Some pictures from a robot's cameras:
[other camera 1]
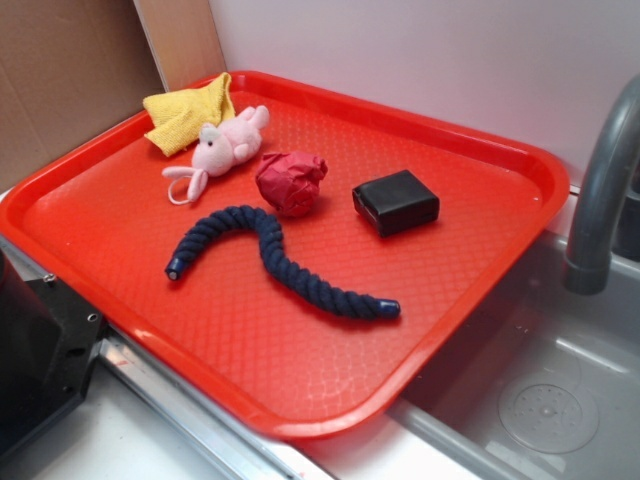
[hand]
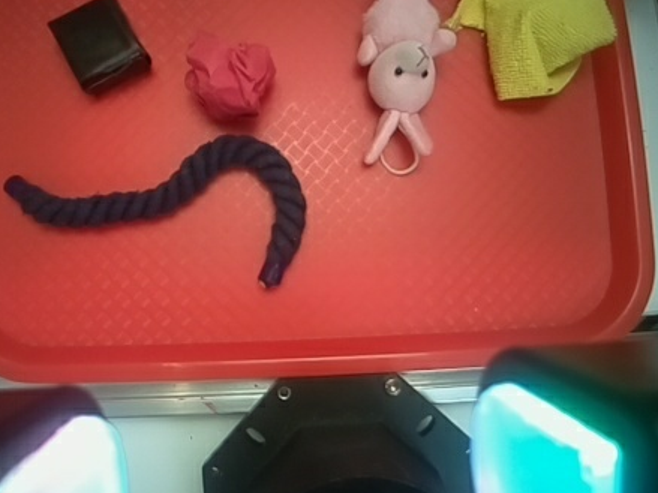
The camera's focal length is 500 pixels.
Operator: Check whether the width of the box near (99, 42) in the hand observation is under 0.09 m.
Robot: yep
